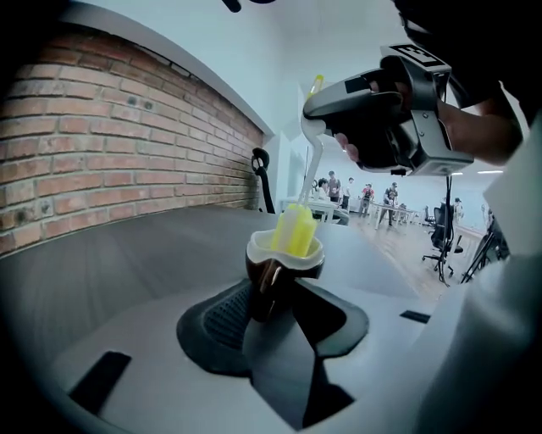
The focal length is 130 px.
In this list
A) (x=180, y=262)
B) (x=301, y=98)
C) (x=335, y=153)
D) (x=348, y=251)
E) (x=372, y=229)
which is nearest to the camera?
(x=180, y=262)

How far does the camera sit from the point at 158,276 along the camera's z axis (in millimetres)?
144

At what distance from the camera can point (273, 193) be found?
4.258ft

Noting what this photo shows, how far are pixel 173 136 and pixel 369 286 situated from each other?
0.806 metres

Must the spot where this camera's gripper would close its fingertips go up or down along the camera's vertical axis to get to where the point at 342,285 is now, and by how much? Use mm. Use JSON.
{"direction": "down", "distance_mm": 52}

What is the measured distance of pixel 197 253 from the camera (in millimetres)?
226

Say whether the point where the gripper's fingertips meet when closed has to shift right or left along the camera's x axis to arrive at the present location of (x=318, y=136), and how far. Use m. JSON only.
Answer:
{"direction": "right", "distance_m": 0.049}

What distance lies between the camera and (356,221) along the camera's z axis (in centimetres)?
405.5

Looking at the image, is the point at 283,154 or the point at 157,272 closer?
the point at 157,272

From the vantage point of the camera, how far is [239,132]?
86.3 centimetres

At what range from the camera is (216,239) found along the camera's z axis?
0.962 ft

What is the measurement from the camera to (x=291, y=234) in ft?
0.404

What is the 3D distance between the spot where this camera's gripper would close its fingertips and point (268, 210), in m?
0.745

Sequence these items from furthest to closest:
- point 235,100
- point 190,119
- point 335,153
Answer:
point 335,153 → point 235,100 → point 190,119

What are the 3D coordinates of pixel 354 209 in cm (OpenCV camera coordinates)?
(334.9, -25.4, 463.1)

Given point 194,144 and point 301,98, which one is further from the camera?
point 301,98

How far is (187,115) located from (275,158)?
0.893 m

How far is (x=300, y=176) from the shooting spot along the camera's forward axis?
112.47 inches

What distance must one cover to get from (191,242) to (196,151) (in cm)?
55.5

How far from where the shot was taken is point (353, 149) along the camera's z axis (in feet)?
0.420

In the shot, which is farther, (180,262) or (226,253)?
(226,253)

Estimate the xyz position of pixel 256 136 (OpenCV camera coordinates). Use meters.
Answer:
(-0.145, -0.753, 1.096)

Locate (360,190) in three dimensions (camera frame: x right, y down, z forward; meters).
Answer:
(3.456, -1.004, 4.339)

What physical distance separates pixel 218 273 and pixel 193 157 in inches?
25.15

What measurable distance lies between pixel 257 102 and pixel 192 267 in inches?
42.32

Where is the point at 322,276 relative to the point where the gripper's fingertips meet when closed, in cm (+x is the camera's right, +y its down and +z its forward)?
(7.3, 4.4, 7.5)

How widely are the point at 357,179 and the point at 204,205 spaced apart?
17.497 ft
